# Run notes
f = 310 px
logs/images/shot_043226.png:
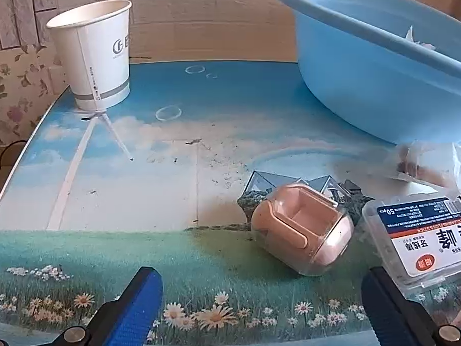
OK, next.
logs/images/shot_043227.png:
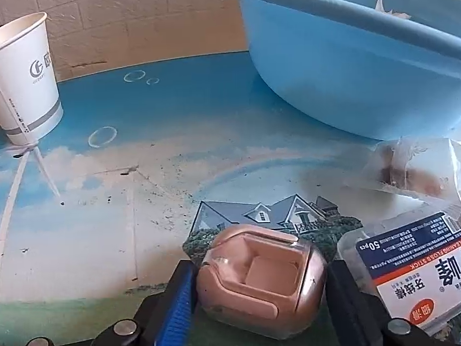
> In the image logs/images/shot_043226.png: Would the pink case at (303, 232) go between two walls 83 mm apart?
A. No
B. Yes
B
